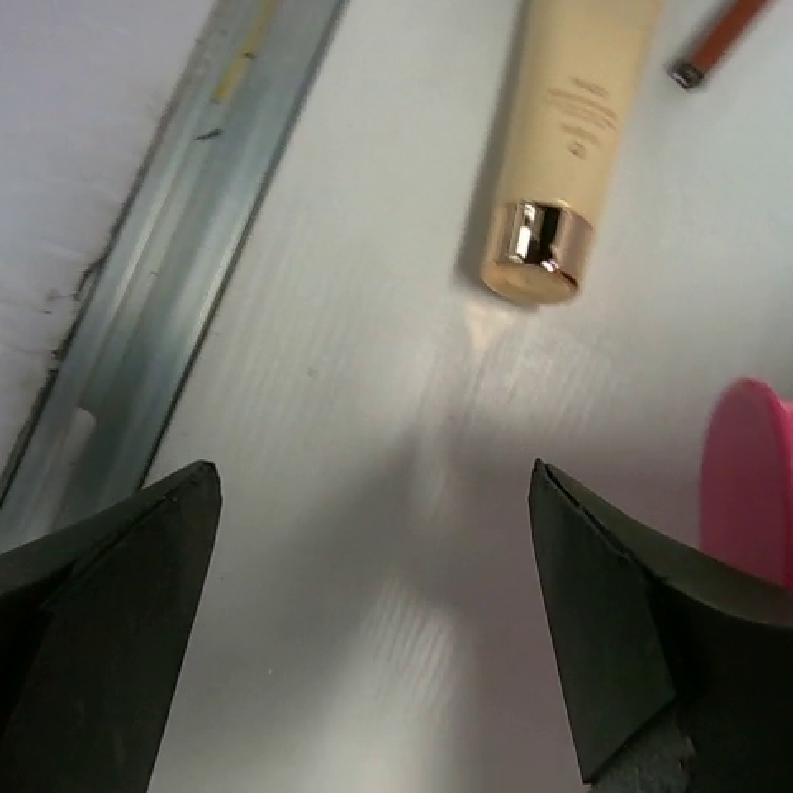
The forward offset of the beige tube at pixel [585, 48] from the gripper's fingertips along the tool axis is 14.3 cm.
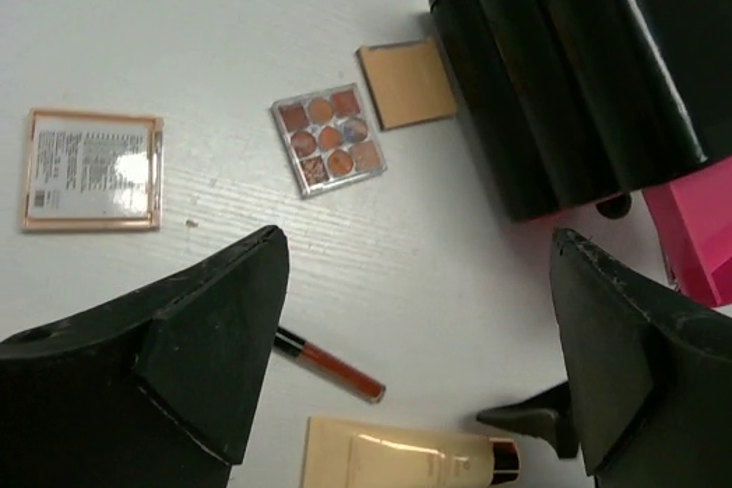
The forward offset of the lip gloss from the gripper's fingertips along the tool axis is 5.5 cm.
